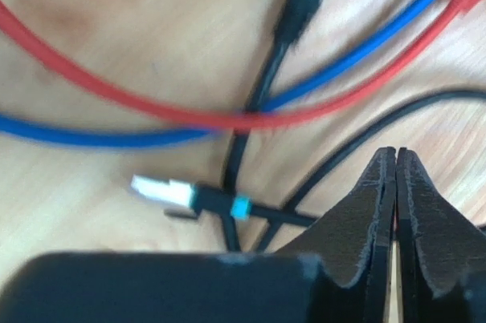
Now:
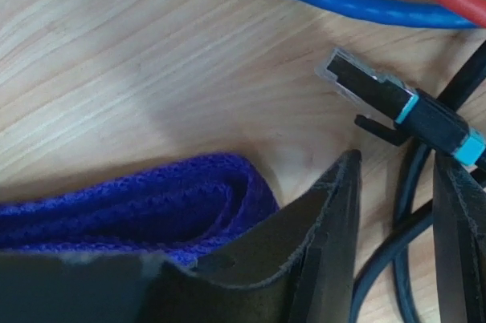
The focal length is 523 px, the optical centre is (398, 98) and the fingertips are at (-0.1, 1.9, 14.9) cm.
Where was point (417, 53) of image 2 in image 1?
[197, 156]
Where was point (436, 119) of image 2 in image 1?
[214, 197]
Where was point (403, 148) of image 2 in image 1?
[209, 220]
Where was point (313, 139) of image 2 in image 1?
[150, 232]
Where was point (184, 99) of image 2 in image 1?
[50, 231]
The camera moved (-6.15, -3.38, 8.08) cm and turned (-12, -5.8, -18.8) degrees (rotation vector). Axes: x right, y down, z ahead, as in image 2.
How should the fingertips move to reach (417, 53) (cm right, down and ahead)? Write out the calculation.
Match in image 1: (197, 156)
Lens distortion: small
Without the rotation = (197, 156) rotated by (12, 5.8, 18.8) degrees = (263, -10)
Disparity in x = 263 - 417 = -154 px
Pixels from centre = 263 - 398 = -135 px
Depth = (focal length · move right - pixels from centre · move ahead) / disparity = (523 · (-6.15) - (-135) · 8.08) / (-154) = (-3216.45 - (-1090.8)) / (-154) = -2125.65 / (-154) = 13.8 cm
Right of the camera = (x - centre x) · depth / focal length = (417 - 398) · 13.8 / 523 = 0.5 cm
Down from the camera = (y - centre y) · depth / focal length = (53 - 98) · 13.8 / 523 = -1.2 cm
Offset = (right, down, depth) - fingertips = (0.5, -1.2, 13.8) - (-0.1, 1.9, 14.9) = (0.6, -3.1, -1.1) cm
Would closing now pinch that exact spot? no
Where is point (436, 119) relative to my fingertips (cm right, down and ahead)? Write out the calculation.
Match in image 1: (214, 197)
Lens distortion: small
Without the rotation = (214, 197) rotated by (12, 5.8, 18.8) degrees = (268, 33)
Disparity in x = 268 - 436 = -168 px
Pixels from centre = 268 - 398 = -130 px
Depth = (focal length · move right - pixels from centre · move ahead) / disparity = (523 · (-6.15) - (-130) · 8.08) / (-168) = (-3216.45 - (-1050.4)) / (-168) = -2166.05 / (-168) = 12.9 cm
Right of the camera = (x - centre x) · depth / focal length = (436 - 398) · 12.9 / 523 = 0.9 cm
Down from the camera = (y - centre y) · depth / focal length = (119 - 98) · 12.9 / 523 = 0.5 cm
Offset = (right, down, depth) - fingertips = (0.9, 0.5, 12.9) - (-0.1, 1.9, 14.9) = (1.0, -1.4, -2.0) cm
Would closing now pinch that exact spot? no
